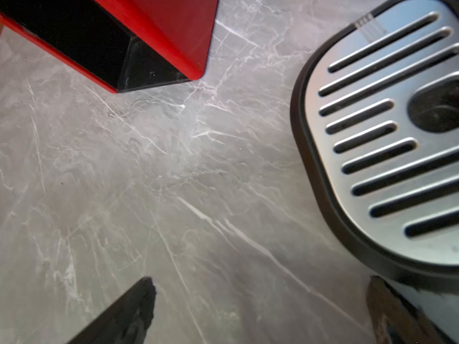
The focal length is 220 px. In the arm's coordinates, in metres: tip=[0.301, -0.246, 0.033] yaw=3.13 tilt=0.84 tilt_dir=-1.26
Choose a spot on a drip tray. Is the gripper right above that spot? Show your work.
Drip tray: at (432, 147)
Spot straight below the gripper: (276, 280)
Gap right in the picture ≈ 0.068 m
Gap up in the picture ≈ 0.048 m
Picture right, in the arm's axes = (cos(yaw), sin(yaw)) = (cos(3.13), sin(3.13)) = (-1.000, 0.012)
Picture up, in the arm's axes = (-sin(yaw), cos(yaw)) = (-0.012, -1.000)
Move = gap right × picture right + gap up × picture up = 0.068 × (-1.000, 0.012) + 0.048 × (-0.012, -1.000) = (-0.069, -0.047) m
Target = tip + move = (0.301, -0.246) + (-0.069, -0.047) = (0.232, -0.293) m
Distance to move = √((-0.069)² + (-0.047)²) = 0.083 m
Lined up (within 0.02 m)? 0.083 ≥ 0.02, so no
